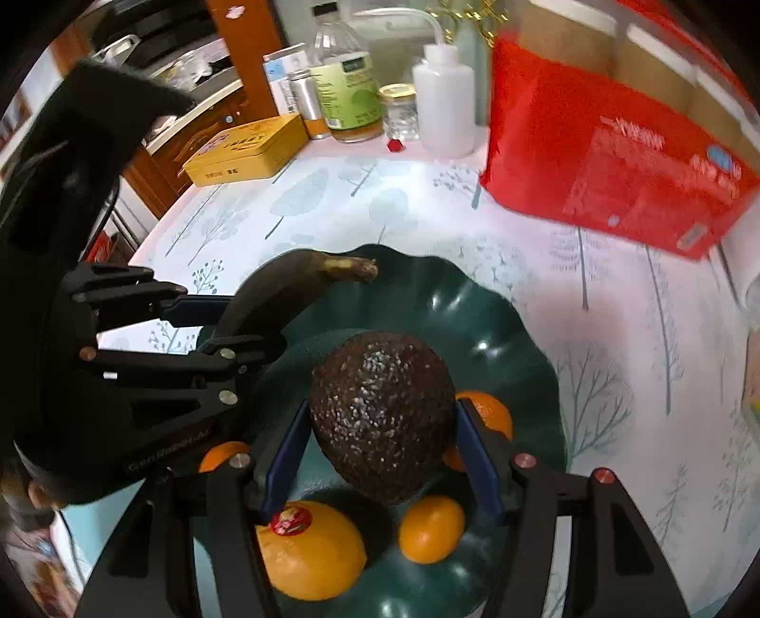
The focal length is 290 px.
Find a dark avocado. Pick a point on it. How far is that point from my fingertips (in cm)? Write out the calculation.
Where the fingertips would meet: at (383, 407), depth ~ 12.9 cm
Dark avocado: at (381, 391), depth ~ 10.1 cm
Forward = object depth - fingertip depth = 10.1 - 12.9 = -2.8 cm
Right of the fingertips ~ -0.1 cm
Down from the fingertips ~ -1.4 cm
Total distance = sqrt(forward**2 + right**2 + down**2) = sqrt((-2.8)**2 + (-0.1)**2 + (-1.4)**2) = 3.1 cm
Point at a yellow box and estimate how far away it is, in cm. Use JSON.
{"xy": [257, 149], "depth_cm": 27.0}
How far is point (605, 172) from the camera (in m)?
0.138
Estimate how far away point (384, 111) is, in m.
0.277
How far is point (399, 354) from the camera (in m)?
0.108
